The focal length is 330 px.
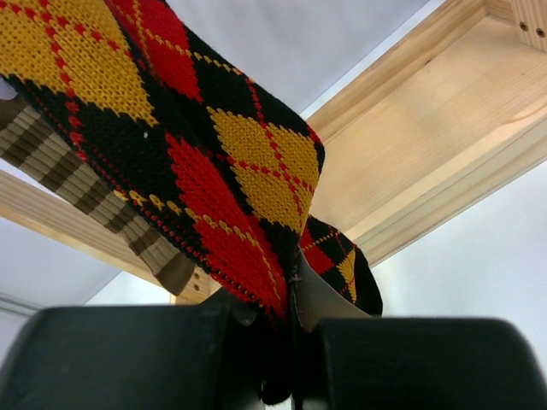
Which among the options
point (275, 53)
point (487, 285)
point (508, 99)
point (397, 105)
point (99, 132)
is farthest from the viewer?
point (275, 53)

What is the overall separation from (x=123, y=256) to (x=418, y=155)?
0.376 meters

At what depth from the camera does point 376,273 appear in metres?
0.338

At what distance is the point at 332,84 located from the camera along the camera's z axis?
623 millimetres

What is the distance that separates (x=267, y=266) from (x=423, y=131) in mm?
364

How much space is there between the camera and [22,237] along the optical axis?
0.719m

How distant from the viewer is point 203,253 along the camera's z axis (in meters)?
0.073

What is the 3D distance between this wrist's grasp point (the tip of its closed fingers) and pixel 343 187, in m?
0.296

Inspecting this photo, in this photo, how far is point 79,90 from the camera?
7.1 cm

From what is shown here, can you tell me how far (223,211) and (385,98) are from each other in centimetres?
44.4

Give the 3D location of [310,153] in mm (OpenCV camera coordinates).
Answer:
(11, -17, 111)

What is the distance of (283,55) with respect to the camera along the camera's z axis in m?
0.573

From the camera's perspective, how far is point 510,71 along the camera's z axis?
1.152 ft

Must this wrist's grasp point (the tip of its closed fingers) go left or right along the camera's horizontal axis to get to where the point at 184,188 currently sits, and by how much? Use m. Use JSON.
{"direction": "left", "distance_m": 0.022}

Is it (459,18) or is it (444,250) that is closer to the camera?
(444,250)

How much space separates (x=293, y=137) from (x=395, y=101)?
15.41 inches

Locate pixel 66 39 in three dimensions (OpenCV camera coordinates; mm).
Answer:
(-46, -36, 72)

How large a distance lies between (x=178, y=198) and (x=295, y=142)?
1.89 inches

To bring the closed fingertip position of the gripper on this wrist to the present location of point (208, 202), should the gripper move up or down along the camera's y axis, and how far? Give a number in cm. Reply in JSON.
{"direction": "up", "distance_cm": 2.0}

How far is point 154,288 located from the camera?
64.0 cm

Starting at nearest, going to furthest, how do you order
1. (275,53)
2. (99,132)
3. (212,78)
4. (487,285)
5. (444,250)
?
(99,132), (212,78), (487,285), (444,250), (275,53)

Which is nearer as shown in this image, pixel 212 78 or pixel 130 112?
pixel 130 112

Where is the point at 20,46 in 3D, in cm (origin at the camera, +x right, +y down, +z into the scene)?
(-5.4, -3.3, 6.9)

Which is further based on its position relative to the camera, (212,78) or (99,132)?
(212,78)

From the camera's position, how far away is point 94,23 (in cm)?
7.7

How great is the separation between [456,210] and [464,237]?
0.088 ft

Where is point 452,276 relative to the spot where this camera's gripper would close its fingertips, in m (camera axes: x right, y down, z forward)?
(0.150, 0.042, 0.138)
